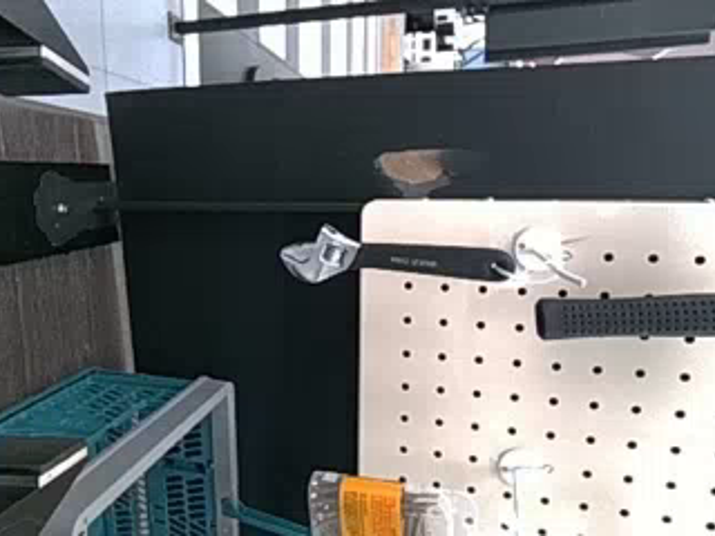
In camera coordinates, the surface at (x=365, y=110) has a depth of 42 centimeters.
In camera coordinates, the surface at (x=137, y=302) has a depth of 48 centimeters.
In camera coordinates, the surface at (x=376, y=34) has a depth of 240 centimeters.
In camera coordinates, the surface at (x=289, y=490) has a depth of 48 centimeters.
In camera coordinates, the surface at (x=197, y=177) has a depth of 46 centimeters.
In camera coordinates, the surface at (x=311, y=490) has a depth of 35 centimeters.
